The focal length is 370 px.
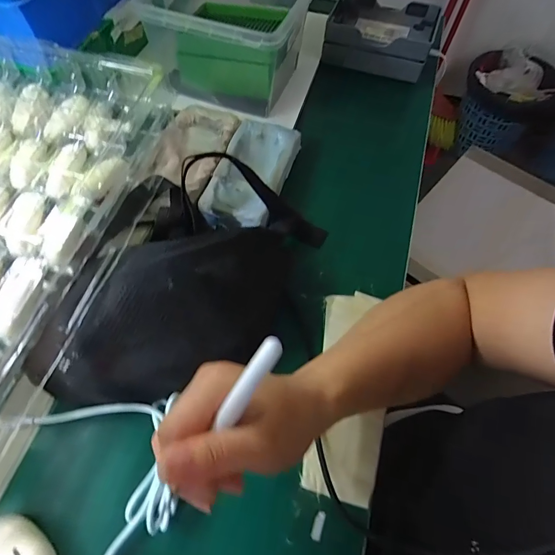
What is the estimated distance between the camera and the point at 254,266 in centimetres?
35.6

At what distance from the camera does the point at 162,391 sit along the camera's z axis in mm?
323

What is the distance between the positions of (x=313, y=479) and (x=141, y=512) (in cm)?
14.5

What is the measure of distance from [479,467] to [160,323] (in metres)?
0.28

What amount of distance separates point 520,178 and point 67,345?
92.7 cm

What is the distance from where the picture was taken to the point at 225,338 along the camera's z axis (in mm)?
326

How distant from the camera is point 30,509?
31.6cm

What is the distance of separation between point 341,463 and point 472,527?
0.10 metres

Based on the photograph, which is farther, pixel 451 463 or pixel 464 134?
pixel 464 134

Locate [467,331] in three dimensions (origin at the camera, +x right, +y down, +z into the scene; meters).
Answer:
(0.161, 0.046, 0.326)

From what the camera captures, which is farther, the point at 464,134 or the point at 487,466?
the point at 464,134

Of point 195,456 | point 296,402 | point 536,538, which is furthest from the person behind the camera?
point 536,538

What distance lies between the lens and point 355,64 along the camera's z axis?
56.7 cm

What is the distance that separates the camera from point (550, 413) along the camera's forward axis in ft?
1.01

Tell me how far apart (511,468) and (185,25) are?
1.766 ft

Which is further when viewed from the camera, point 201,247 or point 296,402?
point 201,247

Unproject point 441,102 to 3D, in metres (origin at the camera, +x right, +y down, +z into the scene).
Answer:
(0.598, -0.648, 1.383)

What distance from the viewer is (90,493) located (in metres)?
0.33

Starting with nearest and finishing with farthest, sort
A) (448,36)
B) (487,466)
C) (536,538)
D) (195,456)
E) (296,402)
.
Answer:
(195,456) → (296,402) → (536,538) → (487,466) → (448,36)

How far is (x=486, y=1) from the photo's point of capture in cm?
115.1

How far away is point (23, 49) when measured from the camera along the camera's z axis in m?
0.40

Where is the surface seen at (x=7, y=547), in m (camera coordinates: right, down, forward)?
(-0.201, 0.200, 0.265)

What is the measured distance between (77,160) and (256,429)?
339mm
